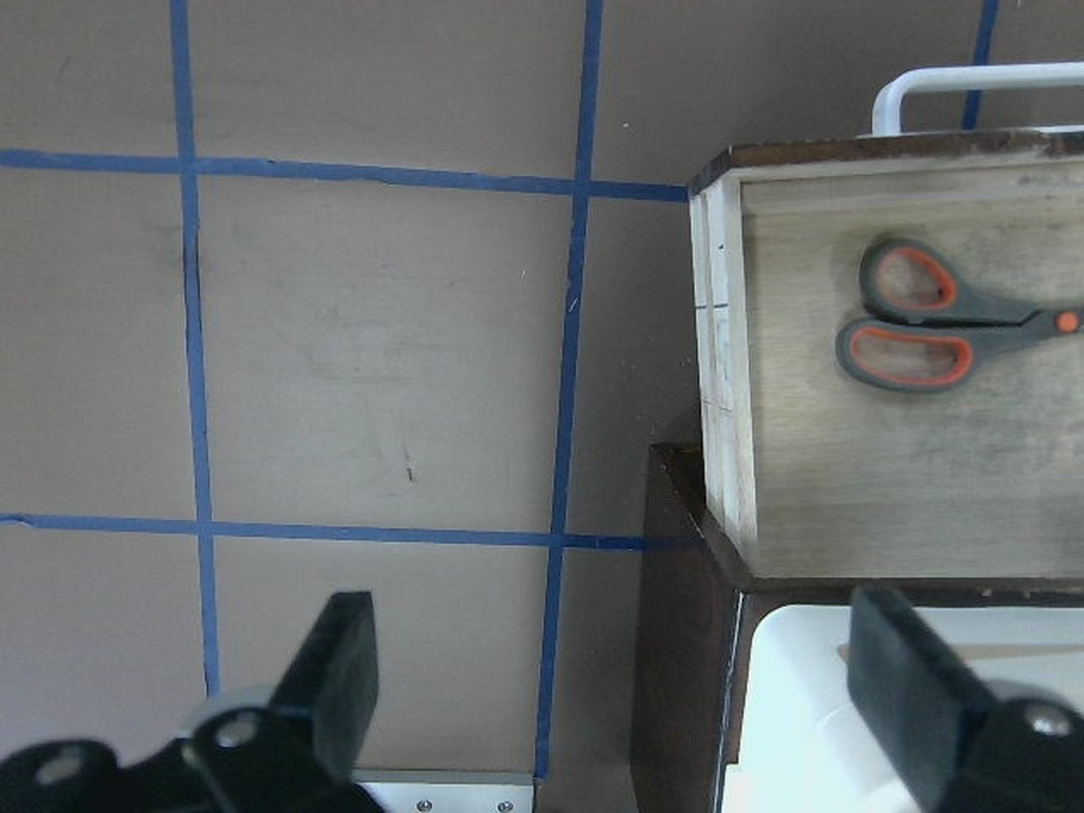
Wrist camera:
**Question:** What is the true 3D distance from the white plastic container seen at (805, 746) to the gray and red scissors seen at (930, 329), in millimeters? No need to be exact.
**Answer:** 222

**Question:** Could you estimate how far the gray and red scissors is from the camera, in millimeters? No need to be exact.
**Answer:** 396

